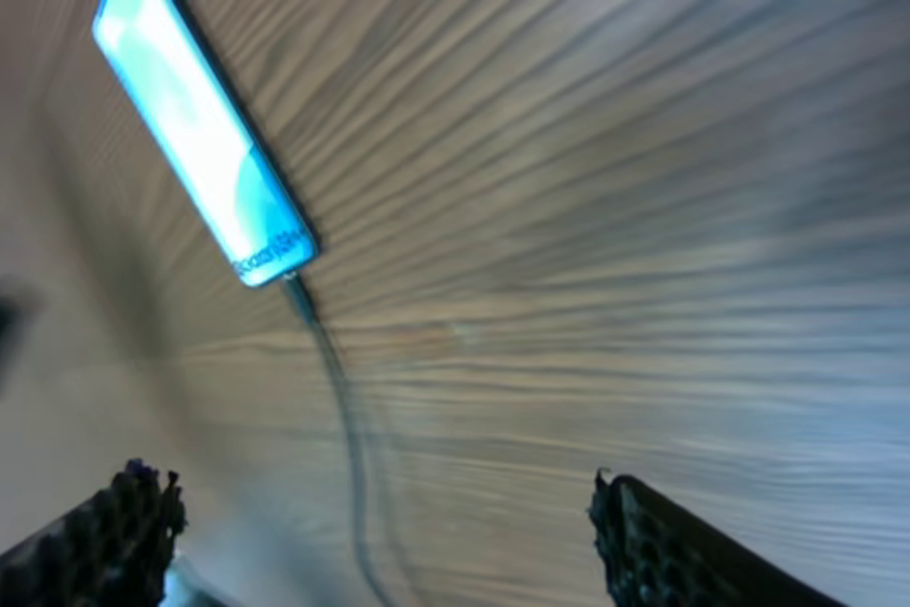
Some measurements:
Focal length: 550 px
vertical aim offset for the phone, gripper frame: 3.1 inches up.
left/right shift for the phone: 4.5 inches to the left.
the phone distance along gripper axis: 8.1 inches.
